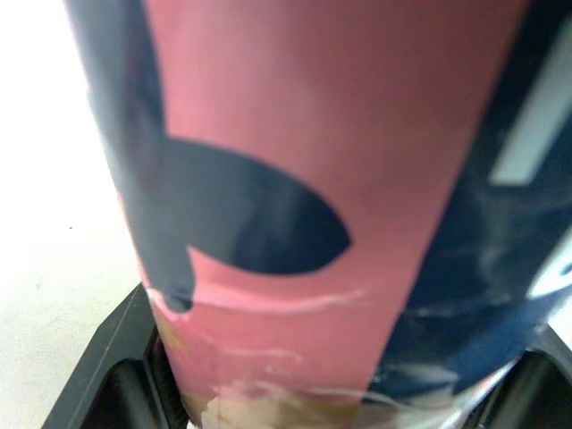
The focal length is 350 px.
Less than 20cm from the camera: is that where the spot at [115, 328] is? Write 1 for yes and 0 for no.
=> 1
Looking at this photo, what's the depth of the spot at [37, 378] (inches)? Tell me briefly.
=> From where the picture was taken, the spot at [37, 378] is about 4.0in away.
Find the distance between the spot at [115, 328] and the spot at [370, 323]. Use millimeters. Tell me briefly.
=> Straight-line distance, the spot at [115, 328] to the spot at [370, 323]: 47mm.
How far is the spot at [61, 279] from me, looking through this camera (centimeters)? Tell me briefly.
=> The spot at [61, 279] appears at a camera distance of 11.0cm.
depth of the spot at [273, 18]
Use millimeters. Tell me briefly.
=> The spot at [273, 18] sits 32mm from the camera.
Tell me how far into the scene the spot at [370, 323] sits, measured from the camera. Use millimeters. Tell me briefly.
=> The spot at [370, 323] sits 47mm from the camera.
